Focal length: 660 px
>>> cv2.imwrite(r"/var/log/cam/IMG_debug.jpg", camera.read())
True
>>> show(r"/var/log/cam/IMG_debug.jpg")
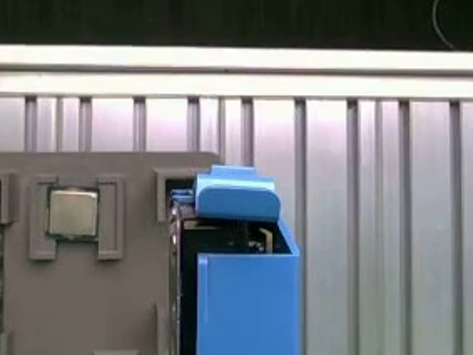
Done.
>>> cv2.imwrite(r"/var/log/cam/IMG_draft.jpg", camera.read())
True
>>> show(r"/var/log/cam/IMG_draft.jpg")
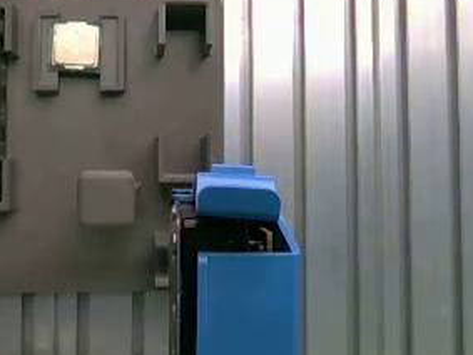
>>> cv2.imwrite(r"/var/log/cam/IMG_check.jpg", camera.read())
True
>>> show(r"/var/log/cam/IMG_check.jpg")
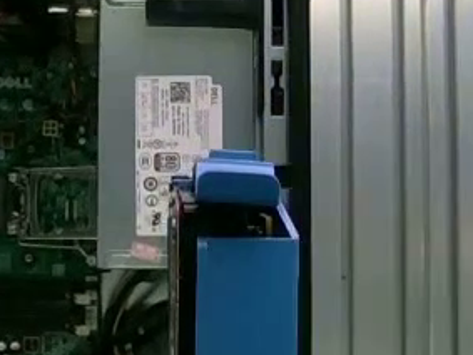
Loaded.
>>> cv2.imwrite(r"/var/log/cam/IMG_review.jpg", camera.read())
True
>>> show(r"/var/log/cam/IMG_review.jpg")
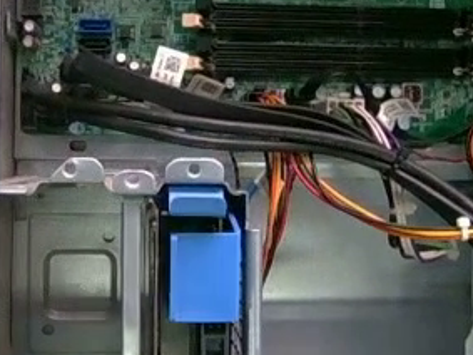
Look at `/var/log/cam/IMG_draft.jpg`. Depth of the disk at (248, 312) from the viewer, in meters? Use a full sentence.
The z-distance from the camera to the disk at (248, 312) is 0.13 meters.
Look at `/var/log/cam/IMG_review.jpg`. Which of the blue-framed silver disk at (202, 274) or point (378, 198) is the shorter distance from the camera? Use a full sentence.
Of the blue-framed silver disk at (202, 274) and point (378, 198), nearest the camera position is the blue-framed silver disk at (202, 274).
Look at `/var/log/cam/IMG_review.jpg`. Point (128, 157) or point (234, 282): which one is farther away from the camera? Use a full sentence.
Ranking point (128, 157) and point (234, 282) by depth, the farther comes out as point (128, 157).
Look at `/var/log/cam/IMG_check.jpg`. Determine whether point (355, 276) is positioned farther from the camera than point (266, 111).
yes
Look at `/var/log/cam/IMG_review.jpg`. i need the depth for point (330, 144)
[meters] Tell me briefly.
Point (330, 144) lies at roughly 0.28 meters from the camera.
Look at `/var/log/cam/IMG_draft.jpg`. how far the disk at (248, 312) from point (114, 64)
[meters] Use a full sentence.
A string stretched from the disk at (248, 312) to point (114, 64) would measure 0.36 meters.
